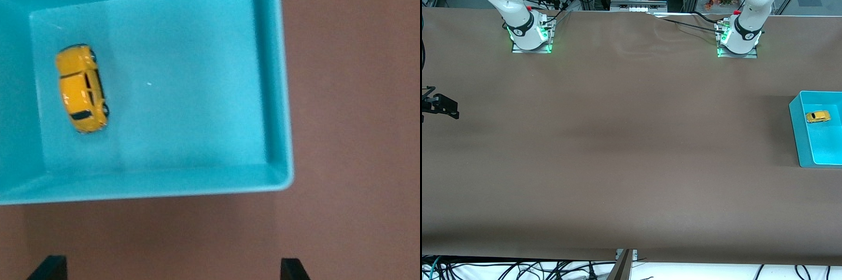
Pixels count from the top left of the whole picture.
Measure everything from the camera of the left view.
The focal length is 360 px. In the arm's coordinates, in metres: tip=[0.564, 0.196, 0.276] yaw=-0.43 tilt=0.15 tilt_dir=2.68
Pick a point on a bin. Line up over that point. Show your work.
Bin: at (283, 87)
Spot straight below the gripper: (224, 158)
Offset right in the image: about 0.064 m
Offset up in the image: about 0.084 m
Image right, in the arm's axes = (cos(yaw), sin(yaw)) = (cos(-0.43), sin(-0.43)) = (0.909, -0.417)
Image up, in the arm's axes = (-sin(yaw), cos(yaw)) = (0.417, 0.909)
Move = offset right * image right + offset up * image up = 0.064 * (0.909, -0.417) + 0.084 * (0.417, 0.909) = (0.093, 0.050) m
Goal = tip + move = (0.564, 0.196) + (0.093, 0.050) = (0.657, 0.246) m
Length of the move = sqrt(0.093^2 + 0.050^2) = 0.106 m
Already lined up (within 0.02 m)? 0.106 >= 0.02, so no
